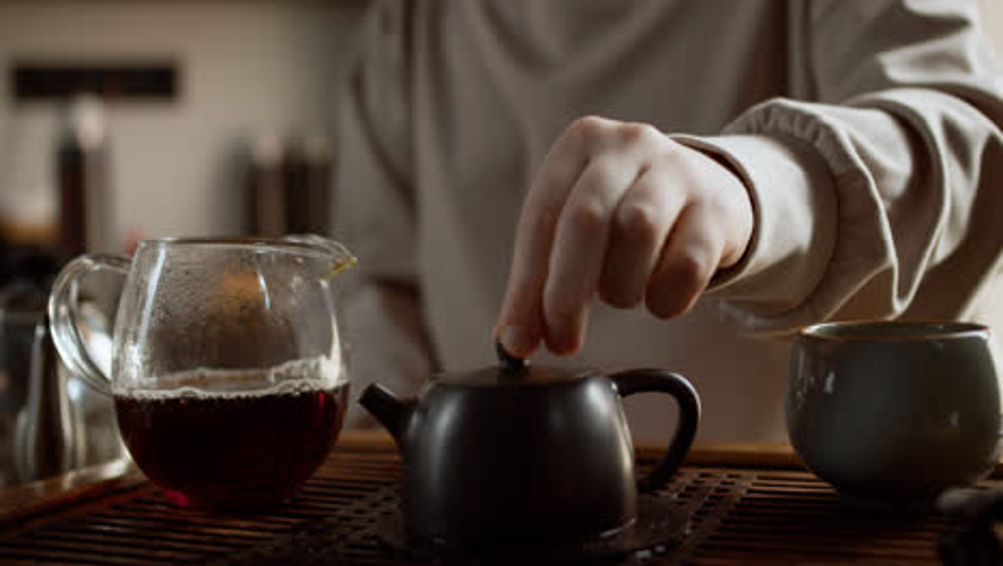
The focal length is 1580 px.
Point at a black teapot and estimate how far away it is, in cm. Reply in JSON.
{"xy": [524, 451], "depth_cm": 57.4}
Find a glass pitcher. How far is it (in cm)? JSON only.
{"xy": [219, 363], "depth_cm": 66.8}
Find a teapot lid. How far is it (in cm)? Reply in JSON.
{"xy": [513, 374], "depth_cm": 60.1}
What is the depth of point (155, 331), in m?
0.67
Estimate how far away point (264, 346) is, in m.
0.68
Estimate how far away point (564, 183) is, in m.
0.61
